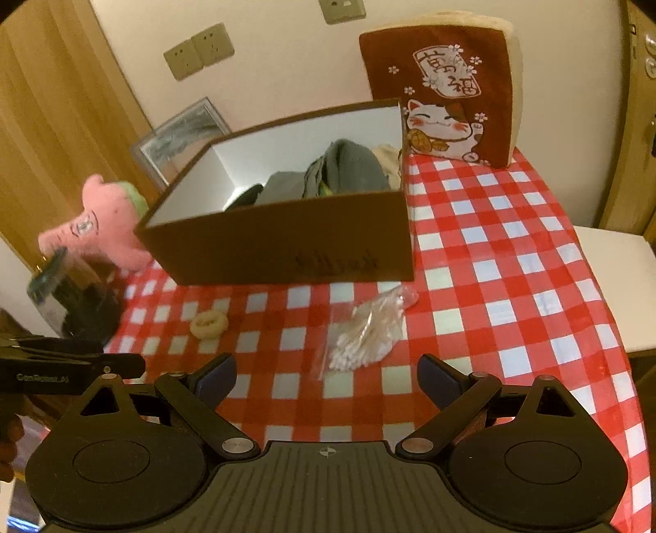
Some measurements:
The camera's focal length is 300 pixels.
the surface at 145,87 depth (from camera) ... 55.7 cm
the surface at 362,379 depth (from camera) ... 26.7 cm
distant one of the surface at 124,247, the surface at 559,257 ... The surface at 124,247
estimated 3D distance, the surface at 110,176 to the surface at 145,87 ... 26.2 cm
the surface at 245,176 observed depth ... 53.5 cm
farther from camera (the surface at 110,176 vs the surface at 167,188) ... The surface at 110,176
